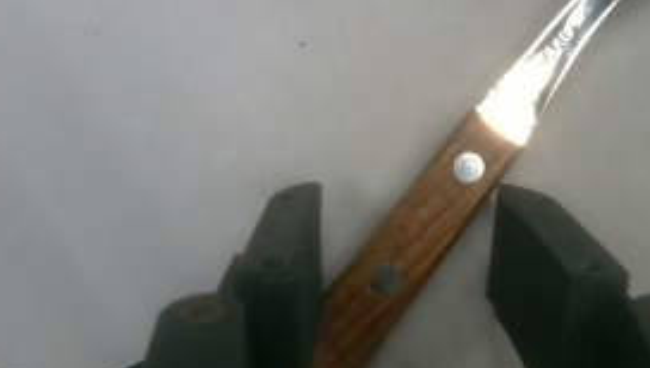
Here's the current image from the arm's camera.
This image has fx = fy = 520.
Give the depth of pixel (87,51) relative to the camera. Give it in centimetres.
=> 12.1 centimeters.
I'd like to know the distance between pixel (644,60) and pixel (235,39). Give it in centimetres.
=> 9.0 centimeters.
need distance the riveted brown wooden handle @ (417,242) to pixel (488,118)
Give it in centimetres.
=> 3.0 centimeters.
